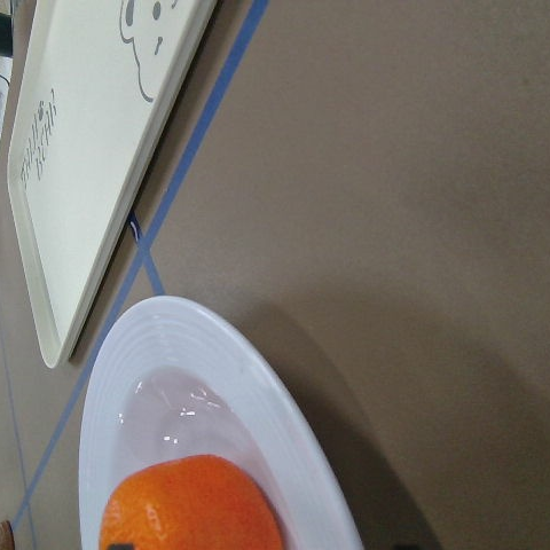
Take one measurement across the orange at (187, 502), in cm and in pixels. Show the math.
Real size ≈ 5.9 cm
Opposite edges: (108, 502), (267, 502)
Apparent size = 267 − 108 = 159 px
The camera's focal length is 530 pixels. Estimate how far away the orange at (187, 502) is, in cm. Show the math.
Depth = focal length × real size ÷ apparent size = 530 × 5.9 ÷ 159 = 19.7 cm
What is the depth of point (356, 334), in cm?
17.1
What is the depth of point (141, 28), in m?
0.303
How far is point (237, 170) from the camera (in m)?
0.228
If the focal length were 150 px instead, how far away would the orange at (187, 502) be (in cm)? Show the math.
Depth = focal length × real size ÷ apparent size = 150 × 5.9 ÷ 159 = 5.6 cm
